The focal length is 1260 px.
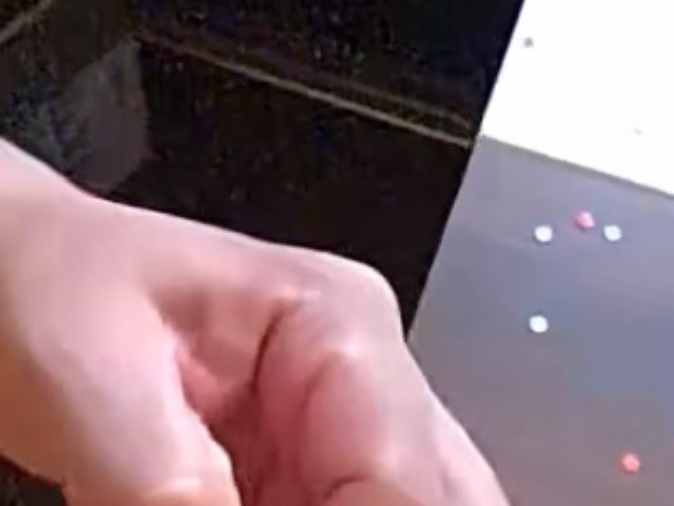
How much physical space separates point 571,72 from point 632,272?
8.0 cm

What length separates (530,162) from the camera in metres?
0.416

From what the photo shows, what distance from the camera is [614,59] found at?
1.453ft

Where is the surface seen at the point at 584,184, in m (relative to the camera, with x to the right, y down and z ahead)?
(0.082, -0.023, 0.413)

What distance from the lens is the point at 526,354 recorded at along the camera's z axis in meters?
0.386

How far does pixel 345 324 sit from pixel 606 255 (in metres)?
0.210

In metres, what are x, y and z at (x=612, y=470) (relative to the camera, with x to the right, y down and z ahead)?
(0.078, 0.061, 0.363)

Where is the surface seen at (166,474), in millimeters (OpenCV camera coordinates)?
(-24, 31, 180)

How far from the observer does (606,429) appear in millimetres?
372

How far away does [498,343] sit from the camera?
387 mm

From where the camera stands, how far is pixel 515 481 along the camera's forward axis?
0.362 meters

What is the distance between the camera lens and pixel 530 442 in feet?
1.209

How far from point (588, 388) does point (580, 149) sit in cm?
8.5

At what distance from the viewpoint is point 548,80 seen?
1.425 feet

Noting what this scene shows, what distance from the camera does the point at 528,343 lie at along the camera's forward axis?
388mm
